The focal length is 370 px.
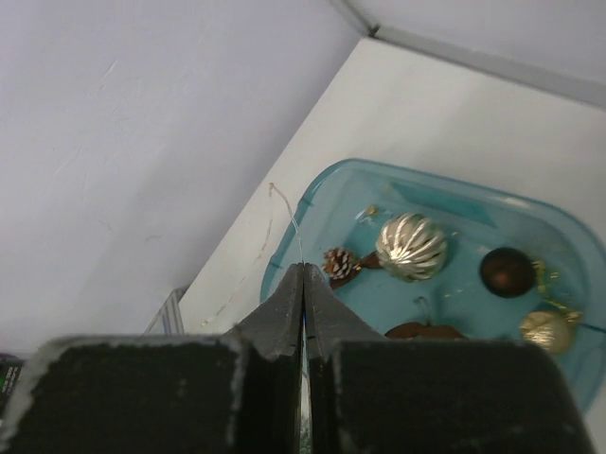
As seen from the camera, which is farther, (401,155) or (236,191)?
(236,191)

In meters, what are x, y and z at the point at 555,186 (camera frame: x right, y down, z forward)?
(0.246, -0.042, 0.363)

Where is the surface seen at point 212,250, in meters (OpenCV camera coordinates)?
(-0.227, 0.050, 0.888)

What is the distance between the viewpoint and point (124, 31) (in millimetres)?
577

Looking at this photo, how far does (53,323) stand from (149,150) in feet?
1.570

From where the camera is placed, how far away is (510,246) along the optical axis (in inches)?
14.27

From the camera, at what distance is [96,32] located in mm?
564

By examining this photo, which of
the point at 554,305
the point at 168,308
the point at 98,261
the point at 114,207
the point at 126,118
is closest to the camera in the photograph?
the point at 554,305

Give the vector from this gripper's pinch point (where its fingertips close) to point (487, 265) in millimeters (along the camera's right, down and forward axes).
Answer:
(169, 17, 193)

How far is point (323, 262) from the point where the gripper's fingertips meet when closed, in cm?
39.9

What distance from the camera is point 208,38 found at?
24.73 inches

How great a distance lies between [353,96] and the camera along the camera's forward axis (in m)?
0.652

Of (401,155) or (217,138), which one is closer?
(401,155)

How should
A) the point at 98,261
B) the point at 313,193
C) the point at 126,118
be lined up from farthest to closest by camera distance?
the point at 98,261, the point at 126,118, the point at 313,193

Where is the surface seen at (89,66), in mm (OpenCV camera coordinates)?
(-348, -260, 586)

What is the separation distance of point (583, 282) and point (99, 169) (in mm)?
734

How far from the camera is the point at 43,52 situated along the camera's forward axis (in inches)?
21.79

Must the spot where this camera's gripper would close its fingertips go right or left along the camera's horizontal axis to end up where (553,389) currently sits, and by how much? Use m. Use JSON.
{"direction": "right", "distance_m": 0.022}

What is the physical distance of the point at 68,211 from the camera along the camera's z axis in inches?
27.73

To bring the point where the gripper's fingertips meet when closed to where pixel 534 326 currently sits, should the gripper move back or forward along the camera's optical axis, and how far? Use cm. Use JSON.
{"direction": "forward", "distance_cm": 16.1}

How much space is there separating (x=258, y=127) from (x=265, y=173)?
0.109 metres

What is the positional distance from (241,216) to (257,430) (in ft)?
2.503

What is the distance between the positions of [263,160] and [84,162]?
1.113 ft

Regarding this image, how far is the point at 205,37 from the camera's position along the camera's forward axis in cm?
62.5

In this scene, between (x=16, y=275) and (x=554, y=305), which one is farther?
(x=16, y=275)

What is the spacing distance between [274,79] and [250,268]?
1.196 ft

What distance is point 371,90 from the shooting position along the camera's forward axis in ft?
2.041
